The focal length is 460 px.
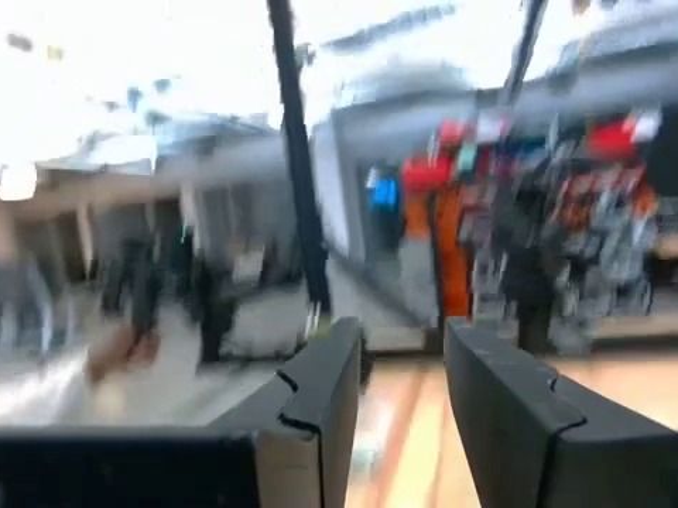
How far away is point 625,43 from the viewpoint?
3.56 metres

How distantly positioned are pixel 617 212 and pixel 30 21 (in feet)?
13.05

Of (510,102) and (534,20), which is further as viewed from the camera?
(510,102)

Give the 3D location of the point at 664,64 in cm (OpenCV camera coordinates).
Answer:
(263.3, -153.7, 358.0)

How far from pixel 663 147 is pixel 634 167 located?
7.021 ft

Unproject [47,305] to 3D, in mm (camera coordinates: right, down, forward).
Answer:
(-1905, 338, 3031)

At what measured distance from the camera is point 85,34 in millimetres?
3509

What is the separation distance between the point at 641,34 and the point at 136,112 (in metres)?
4.51

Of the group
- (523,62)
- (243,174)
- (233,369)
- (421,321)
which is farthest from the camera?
(243,174)

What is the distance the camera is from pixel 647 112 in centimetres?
366.5

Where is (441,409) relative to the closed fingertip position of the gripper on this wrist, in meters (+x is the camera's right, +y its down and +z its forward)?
(0.121, 0.188, 0.490)

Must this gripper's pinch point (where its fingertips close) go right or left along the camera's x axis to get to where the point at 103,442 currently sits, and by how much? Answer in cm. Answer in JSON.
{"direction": "left", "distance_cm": 3.3}

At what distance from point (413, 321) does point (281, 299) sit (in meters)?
0.29

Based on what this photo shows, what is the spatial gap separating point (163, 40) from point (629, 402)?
403.5cm

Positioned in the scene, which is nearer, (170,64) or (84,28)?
(84,28)

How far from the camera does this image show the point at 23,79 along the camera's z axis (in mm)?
3795

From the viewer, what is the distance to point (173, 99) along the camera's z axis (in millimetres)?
4353

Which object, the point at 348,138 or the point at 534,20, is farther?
the point at 348,138

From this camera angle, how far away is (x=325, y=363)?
79mm

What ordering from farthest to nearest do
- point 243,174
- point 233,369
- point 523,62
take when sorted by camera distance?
point 243,174, point 523,62, point 233,369

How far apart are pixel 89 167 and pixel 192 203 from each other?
1.02m

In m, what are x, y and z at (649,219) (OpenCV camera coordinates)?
(1.410, -0.157, 2.016)

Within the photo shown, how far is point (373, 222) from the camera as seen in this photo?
5.18 meters

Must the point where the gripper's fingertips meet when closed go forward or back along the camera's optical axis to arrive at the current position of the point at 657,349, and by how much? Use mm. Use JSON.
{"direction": "forward", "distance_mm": 556}

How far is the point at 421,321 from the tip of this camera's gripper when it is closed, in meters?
0.69

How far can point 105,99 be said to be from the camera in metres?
4.39

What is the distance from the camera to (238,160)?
4866mm
